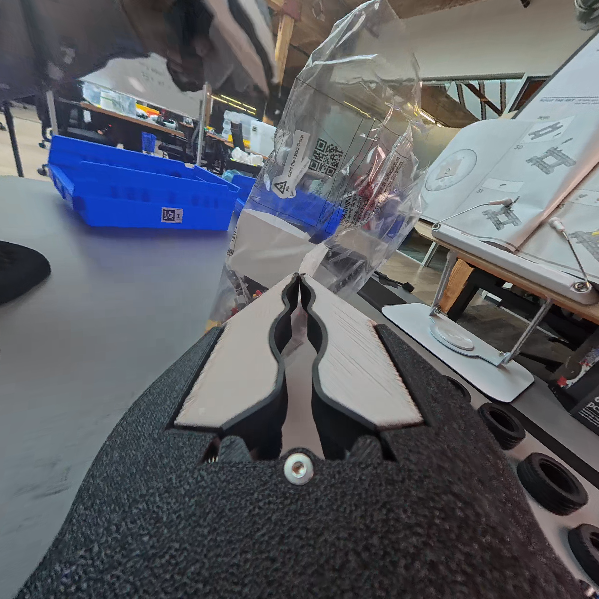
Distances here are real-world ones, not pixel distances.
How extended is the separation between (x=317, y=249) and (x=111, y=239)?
0.425 m

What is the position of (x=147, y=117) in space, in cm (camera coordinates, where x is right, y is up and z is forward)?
(-157.0, 187.7, 272.0)

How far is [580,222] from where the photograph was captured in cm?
29.4

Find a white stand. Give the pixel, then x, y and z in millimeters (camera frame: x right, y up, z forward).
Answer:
(461, 354), at (259, -89, 411)

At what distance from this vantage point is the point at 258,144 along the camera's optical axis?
421.7 cm

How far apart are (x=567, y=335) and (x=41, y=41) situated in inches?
78.56

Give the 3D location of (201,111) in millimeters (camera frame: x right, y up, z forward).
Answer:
(-788, 1515, 2116)

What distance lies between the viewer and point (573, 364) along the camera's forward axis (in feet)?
1.249

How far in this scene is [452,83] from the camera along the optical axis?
12.023 ft

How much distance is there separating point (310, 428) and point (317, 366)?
0.172 meters

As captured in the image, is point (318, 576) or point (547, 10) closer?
point (318, 576)

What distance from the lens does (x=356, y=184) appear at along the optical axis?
15.2 cm

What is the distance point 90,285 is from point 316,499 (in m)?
0.366

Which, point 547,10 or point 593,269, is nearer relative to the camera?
point 593,269

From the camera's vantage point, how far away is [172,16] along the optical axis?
23.7 cm

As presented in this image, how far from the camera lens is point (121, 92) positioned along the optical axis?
1.849m

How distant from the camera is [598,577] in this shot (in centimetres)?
17.8

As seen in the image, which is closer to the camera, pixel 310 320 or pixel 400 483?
pixel 400 483

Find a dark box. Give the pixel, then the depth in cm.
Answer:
[591,404], 33.8 cm
